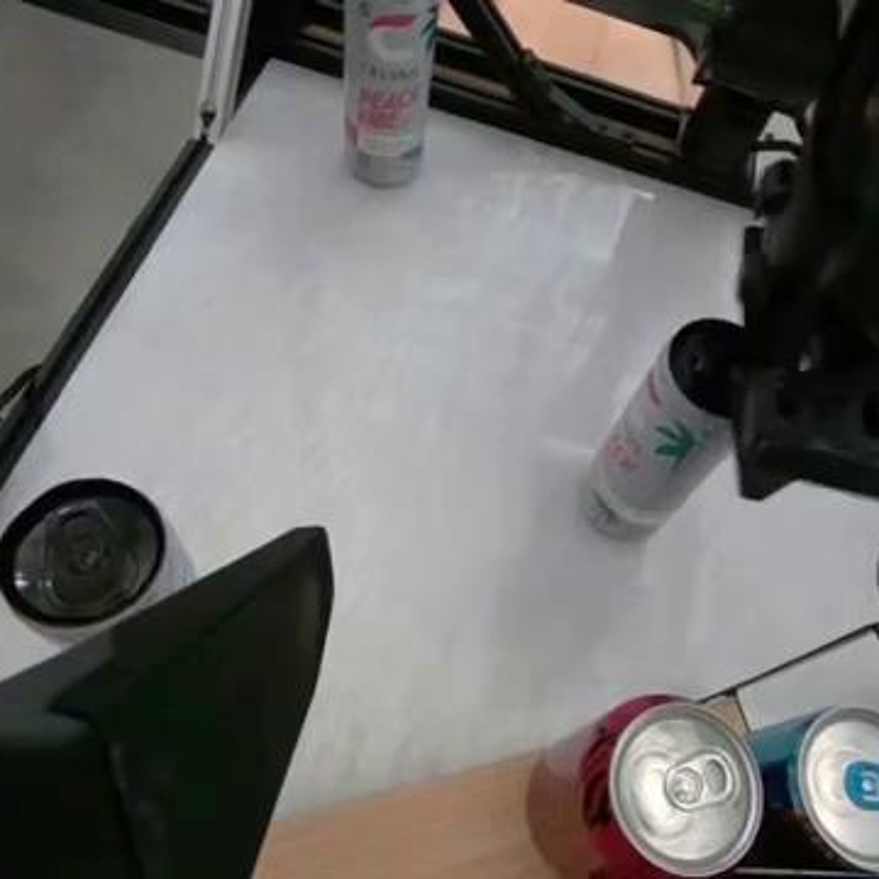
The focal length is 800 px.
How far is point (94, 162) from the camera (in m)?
1.55
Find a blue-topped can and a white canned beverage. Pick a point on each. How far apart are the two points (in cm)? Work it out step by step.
Blue-topped can: pixel (841, 758), depth ≈ 27.2 cm
White canned beverage: pixel (379, 157), depth ≈ 55.9 cm
Difference across the image ≈ 37.0 cm
Depth difference = 55.9 - 27.2 = 28.7 cm
Straight-line distance = √(difference across the image² + depth difference²) = √(37.0² + 28.7²) = 46.8 cm
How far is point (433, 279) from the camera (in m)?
0.56
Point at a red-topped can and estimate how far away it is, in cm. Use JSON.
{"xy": [645, 784], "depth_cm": 26.5}
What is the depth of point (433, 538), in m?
0.47
